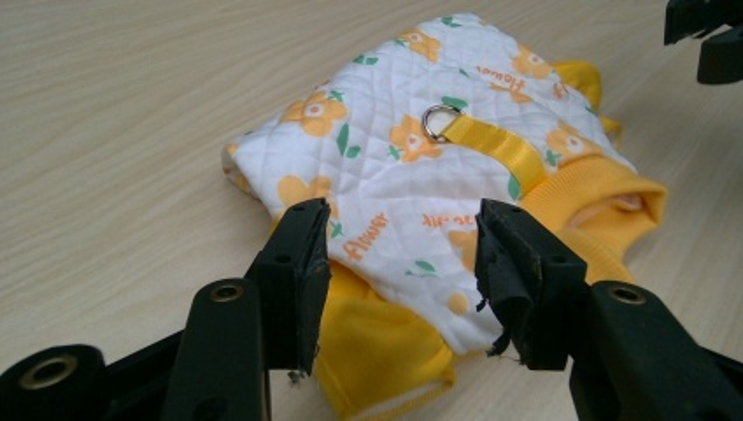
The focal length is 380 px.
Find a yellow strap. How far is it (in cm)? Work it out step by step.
Pixel: (475, 135)
Edges: (456, 118), (543, 180)
Size in the image = √((543 − 456)² + (180 − 118)²) = 107 px
Physical size ≈ 5.1 cm
Distance = focal length × physical size ÷ size in the image = 380 × 5.1 ÷ 107 = 18.1 cm
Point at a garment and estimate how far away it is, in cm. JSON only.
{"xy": [344, 149], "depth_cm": 16.1}
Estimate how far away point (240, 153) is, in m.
0.146
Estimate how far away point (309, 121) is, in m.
0.157
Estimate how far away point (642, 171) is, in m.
0.237
